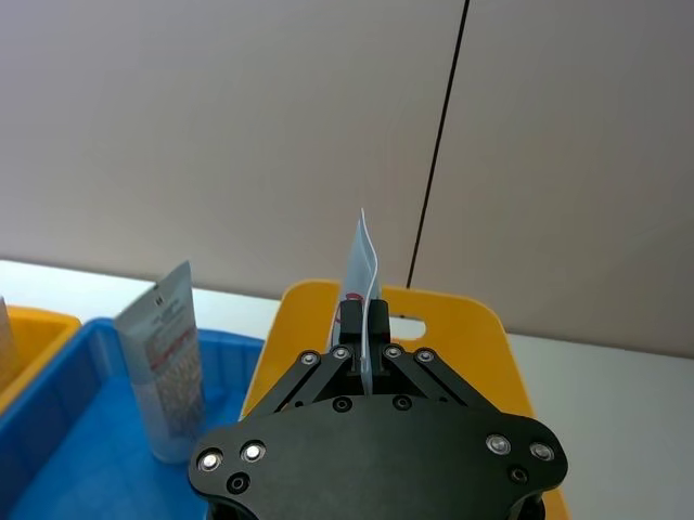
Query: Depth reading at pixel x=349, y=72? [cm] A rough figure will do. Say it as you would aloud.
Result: forty-one centimetres
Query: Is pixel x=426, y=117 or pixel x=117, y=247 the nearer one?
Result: pixel x=426, y=117
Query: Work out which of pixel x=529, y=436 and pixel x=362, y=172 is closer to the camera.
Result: pixel x=529, y=436
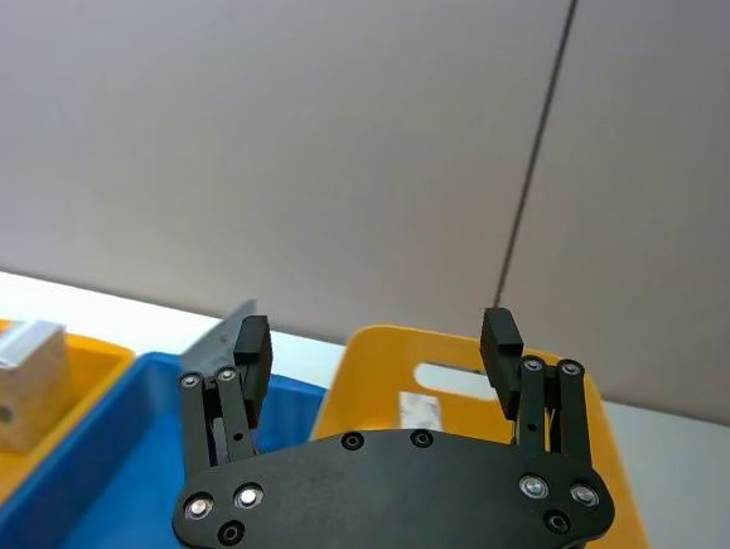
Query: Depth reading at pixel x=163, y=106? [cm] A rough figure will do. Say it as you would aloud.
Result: forty-eight centimetres
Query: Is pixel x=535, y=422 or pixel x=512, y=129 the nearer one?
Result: pixel x=535, y=422
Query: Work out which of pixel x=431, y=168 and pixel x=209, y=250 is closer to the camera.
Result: pixel x=431, y=168
